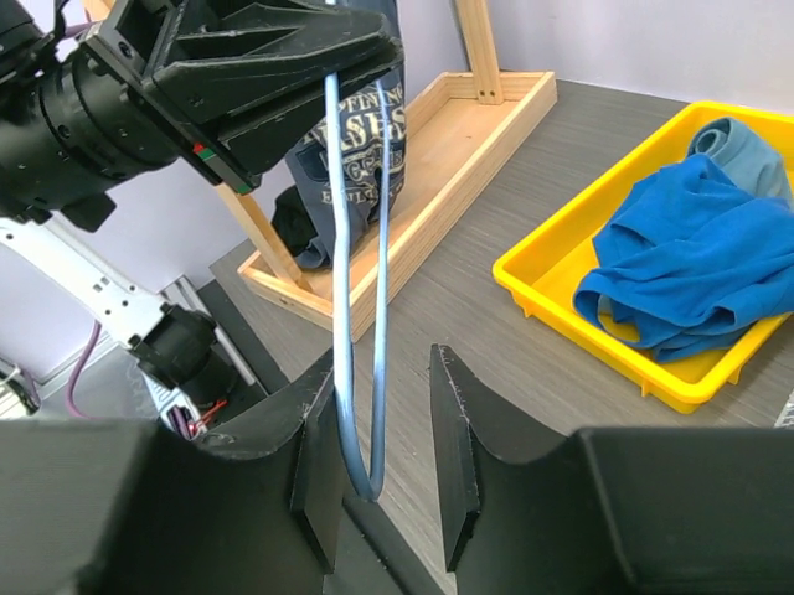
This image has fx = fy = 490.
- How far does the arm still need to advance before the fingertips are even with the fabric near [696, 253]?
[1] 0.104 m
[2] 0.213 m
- [2] 0.213 m
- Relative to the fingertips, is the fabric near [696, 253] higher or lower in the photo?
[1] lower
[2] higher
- [2] higher
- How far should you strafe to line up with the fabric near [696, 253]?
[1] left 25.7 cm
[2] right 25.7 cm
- [2] right 25.7 cm
